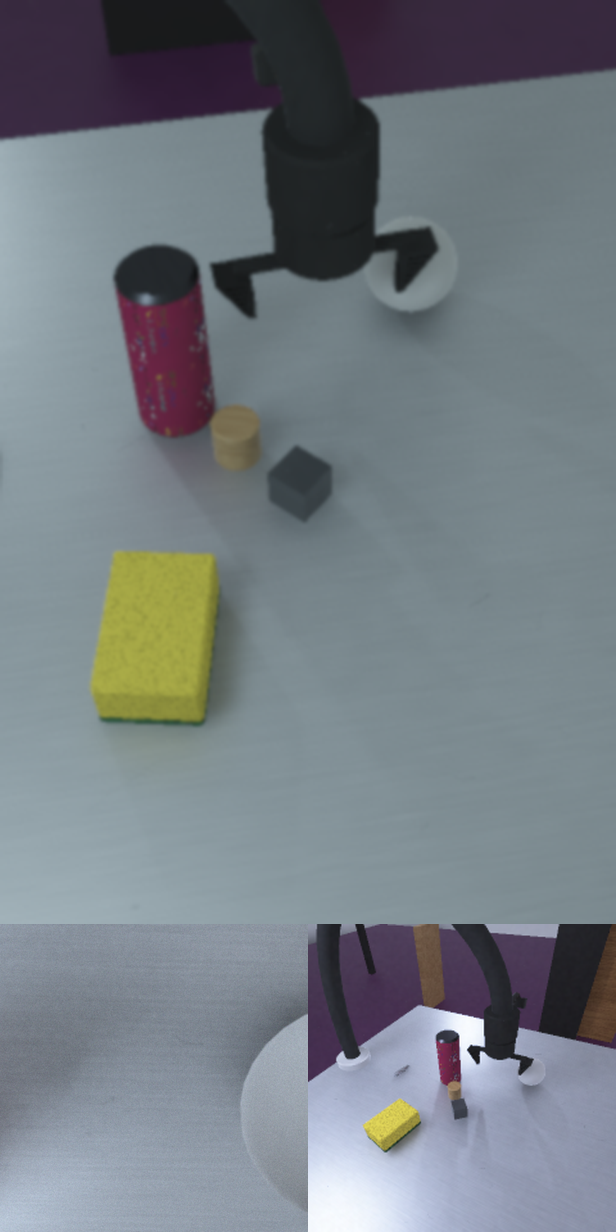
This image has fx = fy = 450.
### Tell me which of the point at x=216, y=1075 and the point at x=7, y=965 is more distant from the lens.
point at x=216, y=1075

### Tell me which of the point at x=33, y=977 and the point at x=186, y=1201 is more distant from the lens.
point at x=186, y=1201

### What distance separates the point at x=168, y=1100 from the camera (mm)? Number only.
173

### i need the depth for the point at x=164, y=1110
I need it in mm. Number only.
174

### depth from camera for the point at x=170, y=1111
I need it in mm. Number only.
175

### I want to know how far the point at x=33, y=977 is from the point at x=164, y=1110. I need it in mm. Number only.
69

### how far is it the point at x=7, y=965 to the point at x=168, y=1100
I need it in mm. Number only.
75

